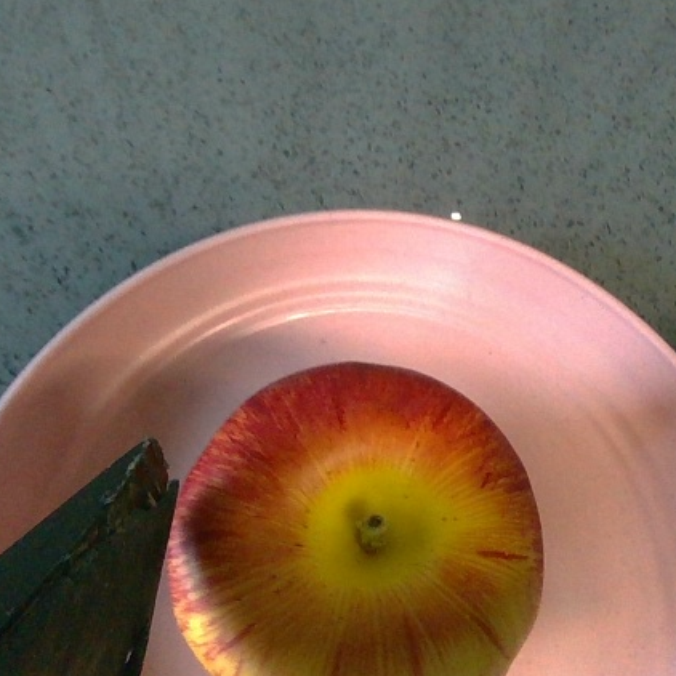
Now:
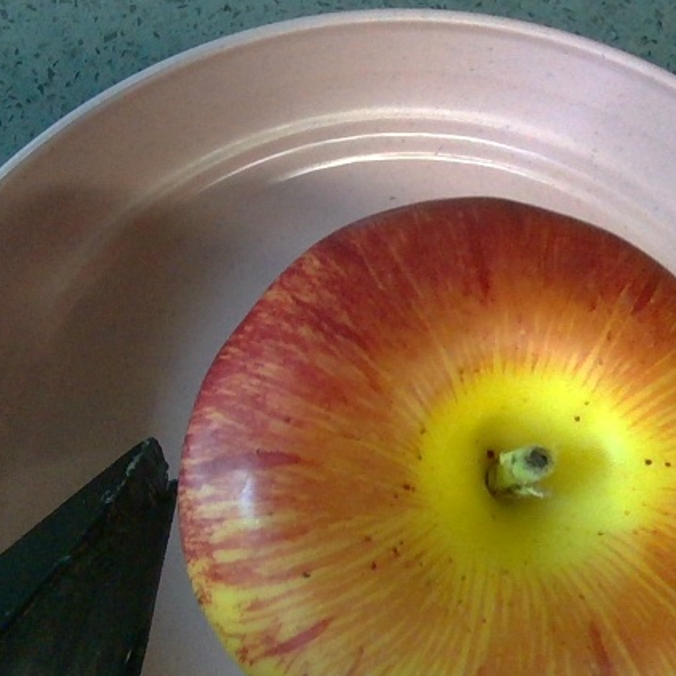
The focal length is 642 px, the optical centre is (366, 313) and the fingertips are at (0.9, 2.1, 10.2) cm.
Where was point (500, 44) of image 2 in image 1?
[388, 228]
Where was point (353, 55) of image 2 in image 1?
[283, 245]
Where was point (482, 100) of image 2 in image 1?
[383, 265]
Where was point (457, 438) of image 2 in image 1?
[332, 513]
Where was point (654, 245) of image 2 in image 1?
[523, 358]
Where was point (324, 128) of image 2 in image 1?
[269, 296]
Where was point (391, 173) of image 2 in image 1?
[321, 324]
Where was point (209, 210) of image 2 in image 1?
[188, 363]
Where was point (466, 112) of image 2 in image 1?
[372, 276]
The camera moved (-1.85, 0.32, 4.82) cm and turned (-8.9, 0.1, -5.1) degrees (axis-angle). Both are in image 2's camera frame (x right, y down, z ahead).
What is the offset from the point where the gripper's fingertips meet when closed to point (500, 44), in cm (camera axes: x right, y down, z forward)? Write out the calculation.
Same point in image 1: (388, 228)
Lens distortion: small
With the camera's turn undone = (388, 228) rotated by (8.9, -0.1, 5.1) degrees = (400, 126)
Parallax in x = 400 - 500 = -100 px
Pixels from centre = 400 - 366 = 34 px
Depth = (focal length * move right - pixels from centre * move ahead) / parallax = (642 * (-1.85) - 34 * 4.82) / (-100) = (-1187.7 - 163.88) / (-100) = -1351.58 / (-100) = 13.5 cm
Right of the camera = (x - centre x) * depth / focal length = (500 - 366) * 13.5 / 642 = 2.8 cm
Down from the camera = (y - centre y) * depth / focal length = (44 - 313) * 13.5 / 642 = -5.7 cm
From the fingertips = (right, down, depth) - fingertips = (2.8, -5.7, 13.5) - (0.9, 2.1, 10.2) = (1.9, -7.8, 3.3) cm
Is that point where the fingertips would close? no
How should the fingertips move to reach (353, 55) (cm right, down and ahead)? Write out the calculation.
Same point in image 1: (283, 245)
Lens distortion: small
With the camera's turn undone = (283, 245) rotated by (8.9, -0.1, 5.1) degrees = (290, 134)
Parallax in y = 134 - 55 = 79 px
Pixels from centre = 134 - 313 = -179 px
Depth = (focal length * move down - pixels from centre * move ahead) / parallax = (642 * 0.32 - (-179) * 4.82) / 79 = (205.44 - (-862.78)) / 79 = 1068.22 / 79 = 13.5 cm
Right of the camera = (x - centre x) * depth / focal length = (353 - 366) * 13.5 / 642 = -0.3 cm
Down from the camera = (y - centre y) * depth / focal length = (55 - 313) * 13.5 / 642 = -5.4 cm
From the fingertips = (right, down, depth) - fingertips = (-0.3, -5.4, 13.5) - (0.9, 2.1, 10.2) = (-1.2, -7.5, 3.3) cm
Is that point where the fingertips would close? no
